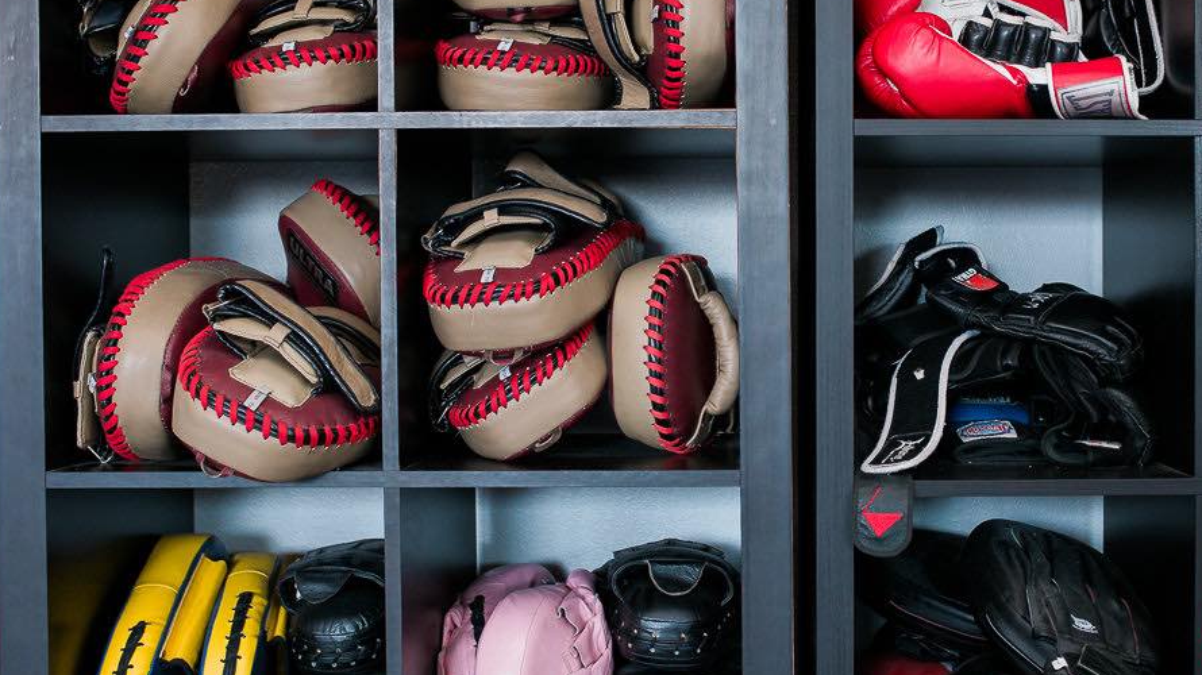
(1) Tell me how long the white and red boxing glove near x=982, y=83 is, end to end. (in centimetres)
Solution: Approximately 26.7 cm
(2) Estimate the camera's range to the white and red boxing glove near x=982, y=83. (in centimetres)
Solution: Approximately 115.4 cm
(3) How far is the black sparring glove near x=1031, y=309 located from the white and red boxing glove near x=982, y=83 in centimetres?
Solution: Approximately 23.0 cm
